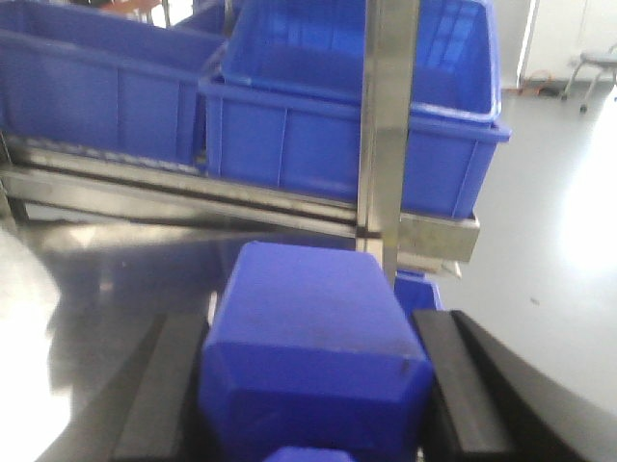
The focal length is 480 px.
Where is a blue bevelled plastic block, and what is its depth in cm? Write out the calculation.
Location: (315, 363)
Edges: (204, 348), (430, 366)
Apparent size = sqrt((430 - 204)**2 + (366 - 348)**2) = 227 px
Physical size ~ 4.0 cm
Depth = focal length * physical size / apparent size = 480 * 4.0 / 227 = 8.5 cm
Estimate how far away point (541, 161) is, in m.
2.880
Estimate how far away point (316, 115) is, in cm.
71.1
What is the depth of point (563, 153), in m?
2.973
